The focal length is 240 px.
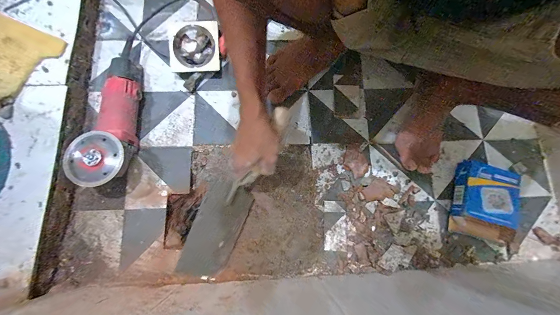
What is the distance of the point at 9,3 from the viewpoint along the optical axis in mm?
498

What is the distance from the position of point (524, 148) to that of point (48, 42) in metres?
0.996

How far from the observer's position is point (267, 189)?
1.647 feet

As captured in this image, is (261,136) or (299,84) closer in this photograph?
(261,136)

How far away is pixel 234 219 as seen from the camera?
482mm

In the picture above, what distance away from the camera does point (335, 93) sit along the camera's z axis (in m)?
0.540

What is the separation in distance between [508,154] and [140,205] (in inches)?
30.53

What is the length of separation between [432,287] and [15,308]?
2.079 feet

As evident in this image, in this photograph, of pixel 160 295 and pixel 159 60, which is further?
pixel 159 60

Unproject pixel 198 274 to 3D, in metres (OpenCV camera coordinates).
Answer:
(-0.155, 0.221, 0.461)

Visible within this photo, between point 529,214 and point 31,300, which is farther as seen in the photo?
point 529,214

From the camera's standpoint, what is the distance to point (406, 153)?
476 millimetres

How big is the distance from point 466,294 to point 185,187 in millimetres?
512

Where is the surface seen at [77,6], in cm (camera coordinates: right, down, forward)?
(-42.4, -31.5, 50.9)

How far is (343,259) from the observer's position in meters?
0.471

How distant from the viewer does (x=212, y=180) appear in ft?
1.674

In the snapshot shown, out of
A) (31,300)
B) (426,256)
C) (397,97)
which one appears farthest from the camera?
(397,97)

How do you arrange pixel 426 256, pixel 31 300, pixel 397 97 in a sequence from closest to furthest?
pixel 31 300, pixel 426 256, pixel 397 97

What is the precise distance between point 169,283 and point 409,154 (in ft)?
1.678

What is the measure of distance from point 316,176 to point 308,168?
0.025 metres

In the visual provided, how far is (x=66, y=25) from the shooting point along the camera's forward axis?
492mm

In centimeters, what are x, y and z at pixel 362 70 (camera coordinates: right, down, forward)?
(18.5, -19.5, 54.4)

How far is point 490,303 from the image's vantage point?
0.327 meters
